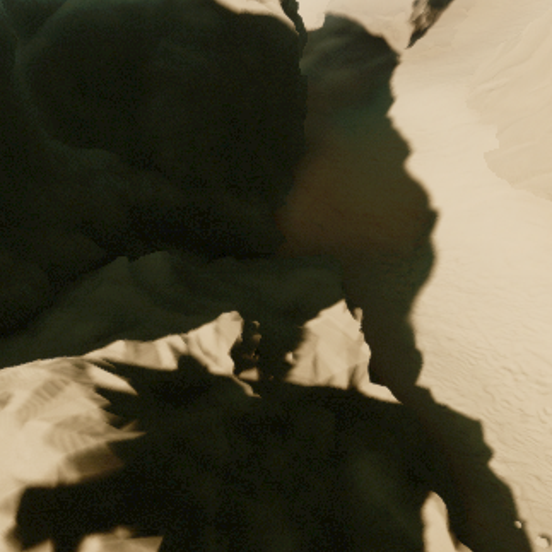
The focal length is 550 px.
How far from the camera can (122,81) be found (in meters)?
27.1

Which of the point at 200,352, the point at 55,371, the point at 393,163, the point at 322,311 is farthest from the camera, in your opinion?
the point at 393,163

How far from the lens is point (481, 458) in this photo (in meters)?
17.5

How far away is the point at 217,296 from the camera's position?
718 inches

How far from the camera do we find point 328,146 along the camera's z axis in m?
30.2

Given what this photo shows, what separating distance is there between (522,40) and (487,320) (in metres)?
13.8

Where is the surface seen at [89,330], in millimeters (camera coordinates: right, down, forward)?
(-4952, 1406, 14023)

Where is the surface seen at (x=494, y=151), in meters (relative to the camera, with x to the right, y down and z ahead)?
(9.51, -5.65, 25.27)

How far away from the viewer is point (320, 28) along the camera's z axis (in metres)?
43.4

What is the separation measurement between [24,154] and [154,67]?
8844 mm

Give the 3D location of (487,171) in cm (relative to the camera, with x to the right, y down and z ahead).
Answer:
(912, -470, 2509)

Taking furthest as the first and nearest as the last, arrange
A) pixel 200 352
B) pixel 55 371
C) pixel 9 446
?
pixel 200 352 > pixel 55 371 > pixel 9 446

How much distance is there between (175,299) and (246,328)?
2.62 meters

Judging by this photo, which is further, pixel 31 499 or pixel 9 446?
pixel 9 446

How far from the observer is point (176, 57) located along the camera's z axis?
1004 inches

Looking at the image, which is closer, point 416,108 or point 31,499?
point 31,499

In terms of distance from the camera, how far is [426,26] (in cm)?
3812

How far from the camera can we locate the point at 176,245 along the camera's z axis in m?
25.0

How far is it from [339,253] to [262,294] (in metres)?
7.50

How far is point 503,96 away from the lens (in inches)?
1043

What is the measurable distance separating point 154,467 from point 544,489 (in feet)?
40.0

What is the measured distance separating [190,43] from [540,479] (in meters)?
22.5

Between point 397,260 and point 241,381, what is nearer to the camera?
point 241,381
